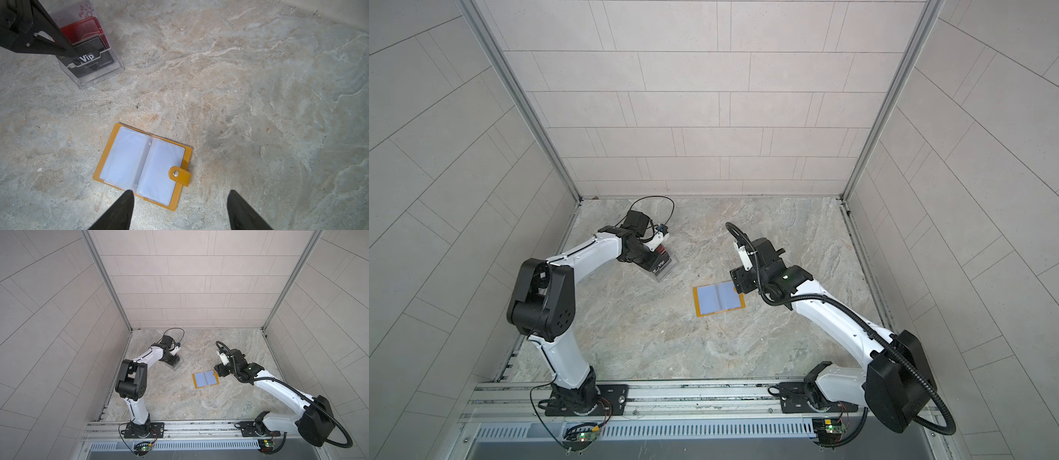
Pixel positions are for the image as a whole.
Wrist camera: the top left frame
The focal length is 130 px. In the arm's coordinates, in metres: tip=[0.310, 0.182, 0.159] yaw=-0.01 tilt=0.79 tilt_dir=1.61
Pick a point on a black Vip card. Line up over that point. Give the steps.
Black Vip card: at (94, 58)
Going straight down, the gripper lands at: (180, 182)
Error right in the image ≈ -0.175 m
Error up in the image ≈ 0.226 m
Image right, in the arm's axes = (cos(yaw), sin(yaw)) = (cos(-0.01), sin(-0.01)) = (1.000, -0.010)
Image up, in the arm's axes = (-sin(yaw), cos(yaw)) = (0.010, 1.000)
Move = error right * image right + error up * image up = -0.175 * (1.000, -0.010) + 0.226 * (0.010, 1.000) = (-0.173, 0.228) m
Goal = tip + move = (0.310, 0.182) + (-0.173, 0.228) = (0.137, 0.410) m
Length of the move = sqrt((-0.173)^2 + 0.228^2) = 0.286 m
Lined up to begin with (within 0.02 m)? 0.286 >= 0.02, so no
